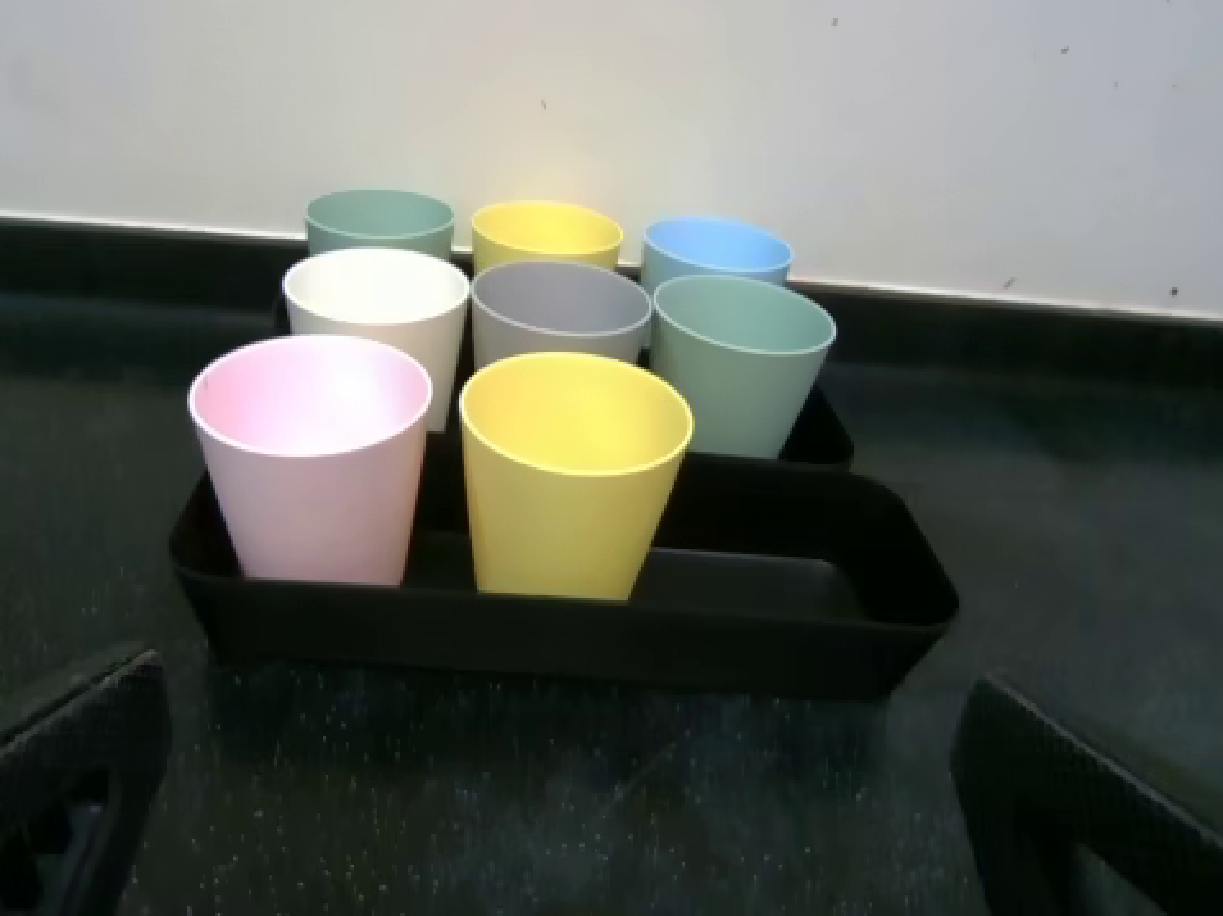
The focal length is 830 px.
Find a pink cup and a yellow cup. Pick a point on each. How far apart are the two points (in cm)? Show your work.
Pink cup: pixel (306, 401), depth ≈ 29.4 cm
Yellow cup: pixel (578, 424), depth ≈ 29.8 cm
Offset across the image ≈ 9.7 cm
Depth offset = 29.8 - 29.4 = 0.4 cm
Distance = √(offset across the image² + depth offset²) = √(9.7² + 0.4²) = 9.7 cm
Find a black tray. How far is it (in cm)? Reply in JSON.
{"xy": [796, 596], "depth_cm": 32.4}
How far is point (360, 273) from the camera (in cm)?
37.5
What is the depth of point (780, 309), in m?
0.36
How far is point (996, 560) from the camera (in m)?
0.35
